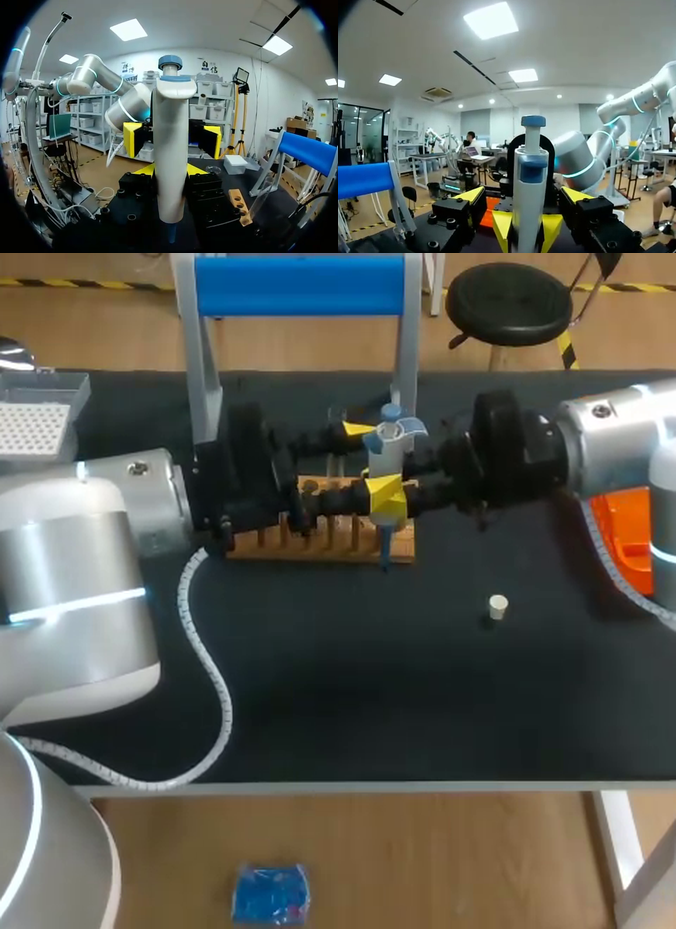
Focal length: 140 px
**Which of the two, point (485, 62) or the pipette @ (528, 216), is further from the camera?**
point (485, 62)

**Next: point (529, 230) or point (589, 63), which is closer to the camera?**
point (529, 230)

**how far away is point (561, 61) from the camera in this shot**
~240 cm

